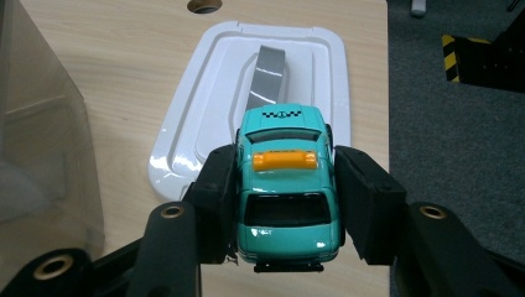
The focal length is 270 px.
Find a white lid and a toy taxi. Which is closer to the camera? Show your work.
White lid: pixel (219, 107), depth: about 26.0 cm
Toy taxi: pixel (285, 167), depth: about 8.8 cm
Depths: 8.8 < 26.0
Closer: toy taxi
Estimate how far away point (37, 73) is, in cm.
17.4
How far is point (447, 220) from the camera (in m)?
0.062
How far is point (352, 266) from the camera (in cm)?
18.7
